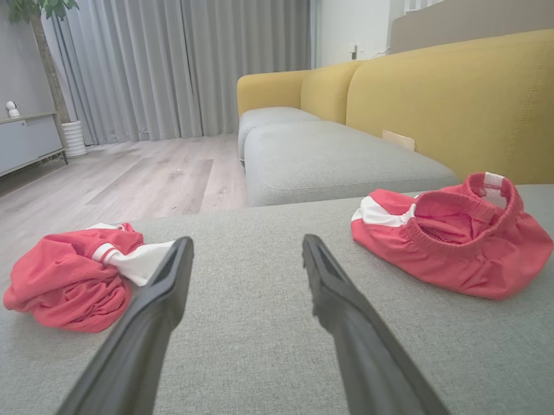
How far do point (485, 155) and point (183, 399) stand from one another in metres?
0.889

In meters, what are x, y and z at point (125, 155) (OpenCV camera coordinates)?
(-1.601, -0.552, 2.846)

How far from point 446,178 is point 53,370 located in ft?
2.968

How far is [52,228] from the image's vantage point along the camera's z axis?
1313 millimetres

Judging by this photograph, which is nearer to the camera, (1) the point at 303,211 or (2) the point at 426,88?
(1) the point at 303,211

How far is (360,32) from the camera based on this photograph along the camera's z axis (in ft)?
7.170

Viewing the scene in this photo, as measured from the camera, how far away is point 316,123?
1.573 metres

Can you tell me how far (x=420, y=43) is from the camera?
1527 mm

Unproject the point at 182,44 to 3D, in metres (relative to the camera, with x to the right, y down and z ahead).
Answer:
(-1.141, -1.981, 3.357)

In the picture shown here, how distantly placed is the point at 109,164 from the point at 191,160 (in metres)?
0.812

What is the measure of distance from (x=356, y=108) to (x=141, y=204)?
4.328ft

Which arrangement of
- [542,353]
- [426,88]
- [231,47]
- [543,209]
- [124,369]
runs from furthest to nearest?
[231,47]
[426,88]
[543,209]
[542,353]
[124,369]

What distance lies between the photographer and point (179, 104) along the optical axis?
3608 mm

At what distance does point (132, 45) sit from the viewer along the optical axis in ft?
10.717

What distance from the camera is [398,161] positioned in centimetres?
83.7

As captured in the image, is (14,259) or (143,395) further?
(14,259)

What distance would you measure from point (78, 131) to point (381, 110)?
307.2 cm

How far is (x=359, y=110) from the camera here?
155.9 cm

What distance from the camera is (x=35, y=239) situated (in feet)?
3.984

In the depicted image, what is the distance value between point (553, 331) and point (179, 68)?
396.8cm

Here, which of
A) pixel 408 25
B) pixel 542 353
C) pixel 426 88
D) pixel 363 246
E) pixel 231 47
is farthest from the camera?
pixel 231 47

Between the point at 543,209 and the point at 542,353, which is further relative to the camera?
the point at 543,209

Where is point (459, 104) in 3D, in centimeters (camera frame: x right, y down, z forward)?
(52.2, -29.7, 86.6)
